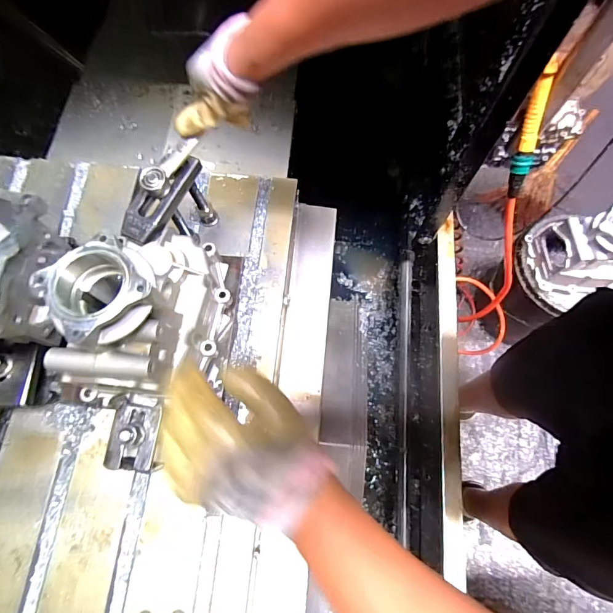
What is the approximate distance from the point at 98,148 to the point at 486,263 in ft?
4.150

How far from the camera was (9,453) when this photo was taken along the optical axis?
0.545 metres

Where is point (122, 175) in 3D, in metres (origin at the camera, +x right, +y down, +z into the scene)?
(-0.321, -0.229, 0.689)

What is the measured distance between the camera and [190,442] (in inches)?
12.04

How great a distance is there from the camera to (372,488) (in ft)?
3.005

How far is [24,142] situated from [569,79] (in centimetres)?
151.9

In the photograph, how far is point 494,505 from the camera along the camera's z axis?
94.4cm

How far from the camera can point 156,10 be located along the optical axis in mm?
955

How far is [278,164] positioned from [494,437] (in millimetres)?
1042

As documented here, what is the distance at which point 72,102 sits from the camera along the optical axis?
0.817 m

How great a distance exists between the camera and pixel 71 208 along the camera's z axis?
66.8 centimetres

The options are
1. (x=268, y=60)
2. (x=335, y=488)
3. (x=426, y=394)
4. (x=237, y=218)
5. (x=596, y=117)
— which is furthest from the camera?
(x=596, y=117)

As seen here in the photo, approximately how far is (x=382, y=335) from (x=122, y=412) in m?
0.682

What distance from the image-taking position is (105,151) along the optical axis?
2.575 ft

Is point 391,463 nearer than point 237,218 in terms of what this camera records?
No

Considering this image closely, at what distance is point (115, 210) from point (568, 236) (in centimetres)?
95.4

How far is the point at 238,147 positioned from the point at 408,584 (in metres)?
0.765

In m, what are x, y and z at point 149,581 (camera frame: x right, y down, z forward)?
(-0.200, 0.350, 0.503)

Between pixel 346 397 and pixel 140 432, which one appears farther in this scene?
pixel 346 397

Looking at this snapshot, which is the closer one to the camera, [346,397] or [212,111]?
[212,111]

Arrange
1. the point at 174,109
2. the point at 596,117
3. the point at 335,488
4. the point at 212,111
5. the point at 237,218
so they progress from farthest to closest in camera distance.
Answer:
the point at 596,117 > the point at 174,109 > the point at 237,218 > the point at 212,111 > the point at 335,488

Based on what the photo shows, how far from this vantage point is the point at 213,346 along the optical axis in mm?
547

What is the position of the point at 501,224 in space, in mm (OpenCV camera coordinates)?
(726, -306, 1473)
